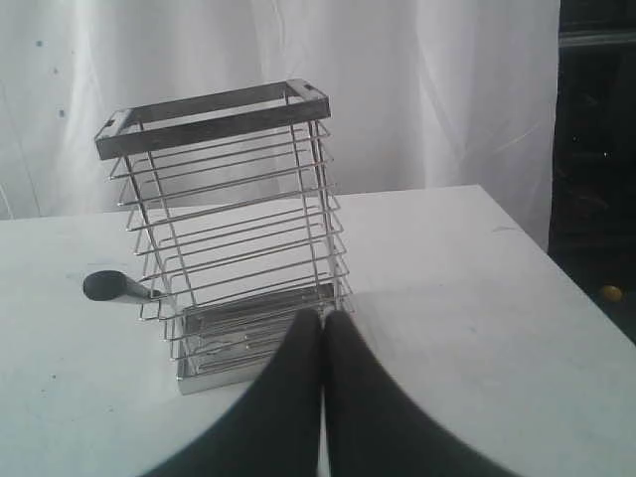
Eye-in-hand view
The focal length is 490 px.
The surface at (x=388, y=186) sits 0.882 m from the camera.
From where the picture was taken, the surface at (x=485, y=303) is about 0.499 m away.
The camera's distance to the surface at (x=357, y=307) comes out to 0.509 m.
